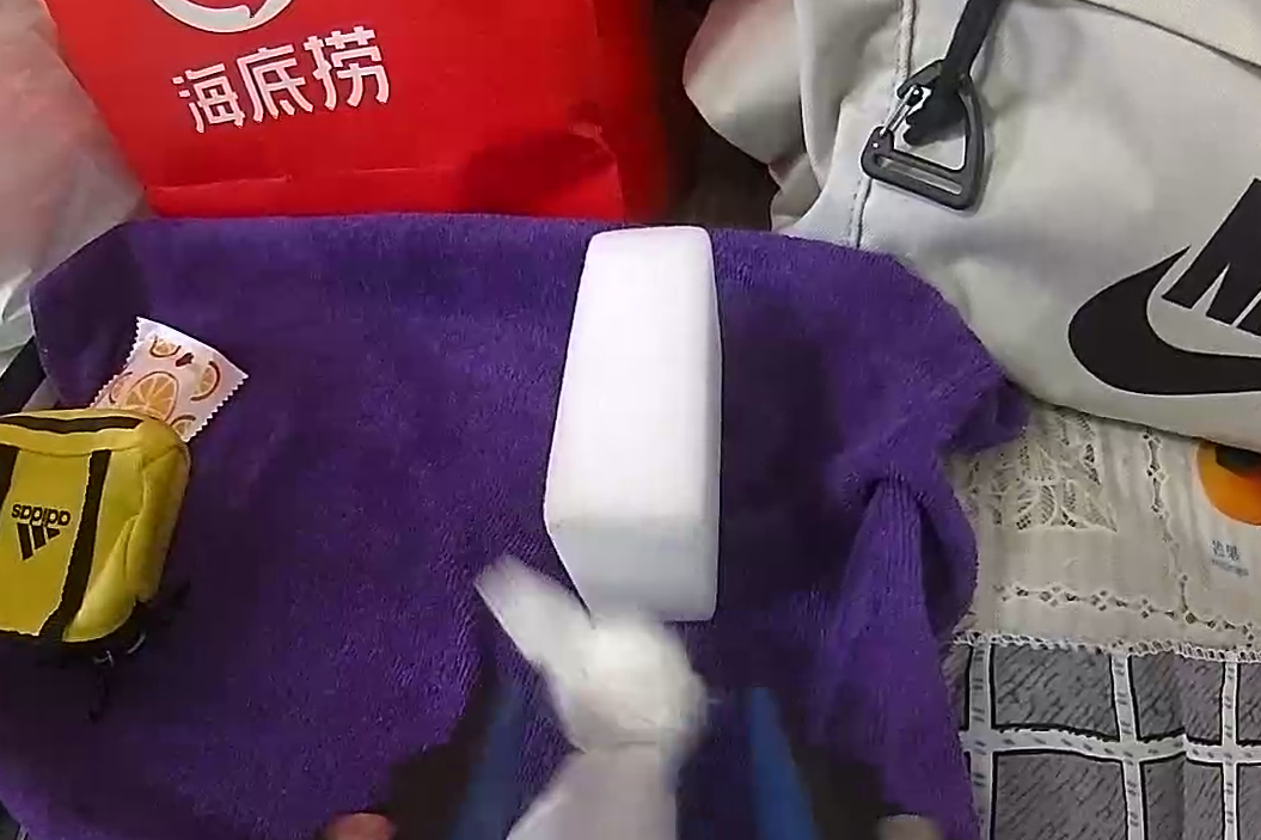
A point one quarter of the way from the blurred twisted white tissue toward the fruit-print packet @ 177,374 lies on which side of the blurred twisted white tissue, left or right?
left
If the purple towel @ 332,361 were nudged toward the picture's centre line, which way would it travel, right or left?
right
With y pointing up, when moving the mouse from the white sponge block @ 643,435 to the blurred twisted white tissue, is the vertical offset negative or positive?
negative
Which direction, left or right, would a camera pan that heads away from the grey Nike bag @ 1155,170?
left
Turned upside down by a half turn, would the image show the purple towel @ 332,361 in its right half?
yes
Looking from the camera, where would a wedge on the white sponge block @ 643,435 stop it from drifting sideways into the fruit-print packet @ 177,374, left or right?
left
